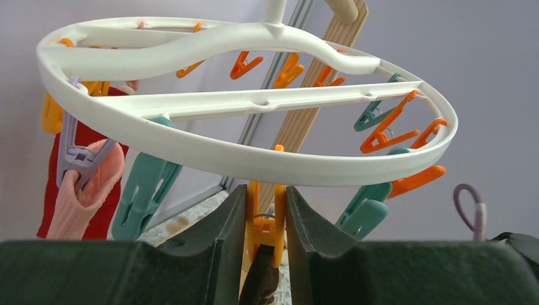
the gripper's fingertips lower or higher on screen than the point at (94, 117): Lower.
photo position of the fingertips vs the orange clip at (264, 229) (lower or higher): Higher.
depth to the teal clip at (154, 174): 14.1 cm.
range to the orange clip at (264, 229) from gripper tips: 2.1 cm.
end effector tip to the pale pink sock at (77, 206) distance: 11.8 cm.
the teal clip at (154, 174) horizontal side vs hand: Left.
